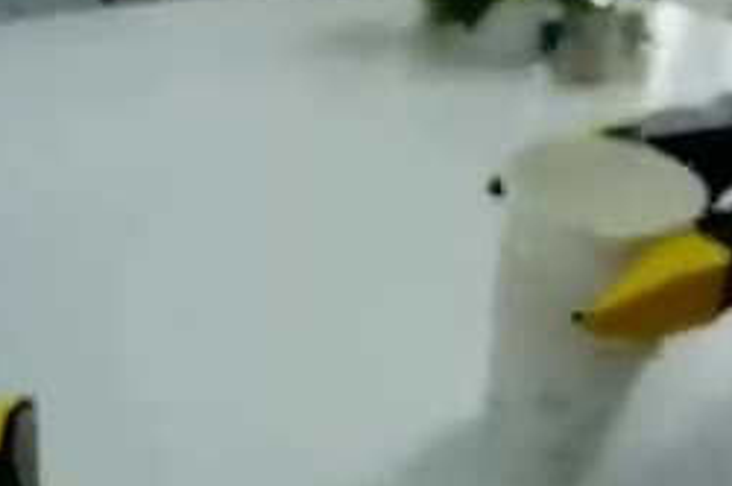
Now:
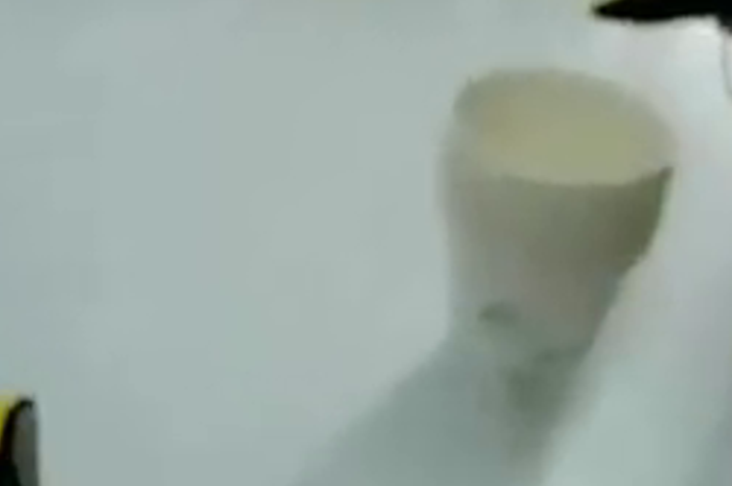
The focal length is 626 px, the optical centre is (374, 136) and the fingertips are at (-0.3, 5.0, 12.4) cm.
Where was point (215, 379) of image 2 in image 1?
[250, 434]
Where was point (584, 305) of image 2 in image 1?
[605, 379]
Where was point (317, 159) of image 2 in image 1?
[362, 252]
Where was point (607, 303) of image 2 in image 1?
[630, 384]
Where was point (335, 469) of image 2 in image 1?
out of view
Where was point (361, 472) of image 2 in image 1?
out of view
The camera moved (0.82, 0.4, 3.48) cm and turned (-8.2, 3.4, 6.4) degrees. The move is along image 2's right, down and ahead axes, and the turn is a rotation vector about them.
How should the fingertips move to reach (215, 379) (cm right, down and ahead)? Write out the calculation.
Same point in image 1: (250, 434)
Lens distortion: too large to triangulate
Estimated depth ≈ 23.2 cm
Right of the camera ≈ -6.4 cm
Down from the camera ≈ 9.7 cm
From the fingertips = (right, down, depth) − fingertips = (-6.4, 9.7, 23.2) − (-0.3, 5.0, 12.4) = (-6.1, 4.7, 10.8) cm
Would the fingertips close on that exact spot? no
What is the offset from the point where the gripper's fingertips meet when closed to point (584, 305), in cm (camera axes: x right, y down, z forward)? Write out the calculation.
Same point in image 1: (605, 379)
Lens distortion: too large to triangulate
Estimated depth ≈ 19.1 cm
Right of the camera ≈ 6.8 cm
Down from the camera ≈ 5.5 cm
From the fingertips = (right, down, depth) − fingertips = (6.8, 5.5, 19.1) − (-0.3, 5.0, 12.4) = (7.1, 0.5, 6.7) cm
Would the fingertips close on that exact spot? no
